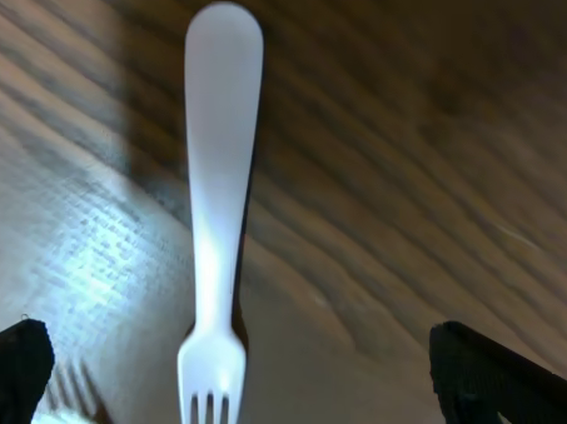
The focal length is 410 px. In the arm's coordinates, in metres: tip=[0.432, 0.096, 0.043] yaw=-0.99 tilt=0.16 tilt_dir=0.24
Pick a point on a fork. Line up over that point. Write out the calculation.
Fork: at (224, 34)
Going straight down, the gripper lands at: (224, 251)
Offset right in the image ≈ 0.000 m
Offset up in the image ≈ 0.071 m
Image right, in the arm's axes = (cos(yaw), sin(yaw)) = (cos(-0.99), sin(-0.99)) = (0.549, -0.836)
Image up, in the arm's axes = (-sin(yaw), cos(yaw)) = (0.836, 0.549)
Move = offset right × image right + offset up × image up = 0.000 × (0.549, -0.836) + 0.071 × (0.836, 0.549) = (0.059, 0.039) m
Goal = tip + move = (0.432, 0.096) + (0.059, 0.039) = (0.491, 0.135) m
Distance to move = √(0.059² + 0.039²) = 0.071 m
Lined up already (within 0.02 m)? 0.071 ≥ 0.02, so no
